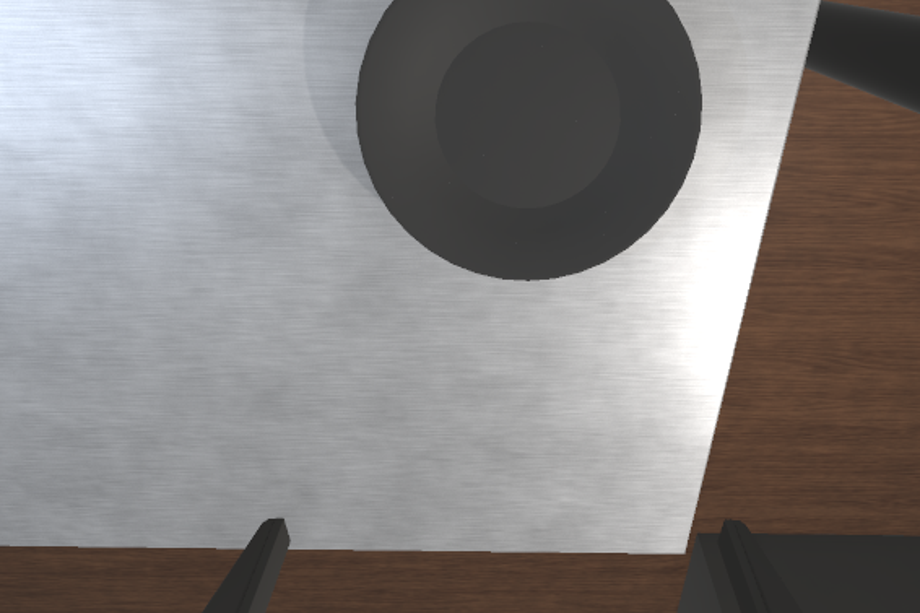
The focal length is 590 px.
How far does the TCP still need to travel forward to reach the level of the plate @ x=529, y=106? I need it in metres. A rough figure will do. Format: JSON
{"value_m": 0.26}

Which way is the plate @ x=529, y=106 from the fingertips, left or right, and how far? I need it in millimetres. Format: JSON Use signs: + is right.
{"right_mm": 12}

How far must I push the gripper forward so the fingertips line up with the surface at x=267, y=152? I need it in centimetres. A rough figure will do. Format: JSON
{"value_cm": 27}

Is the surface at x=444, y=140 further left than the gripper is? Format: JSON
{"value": true}

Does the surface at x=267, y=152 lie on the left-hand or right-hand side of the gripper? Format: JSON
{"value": "left"}

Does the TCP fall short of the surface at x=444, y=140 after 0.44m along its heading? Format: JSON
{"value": false}

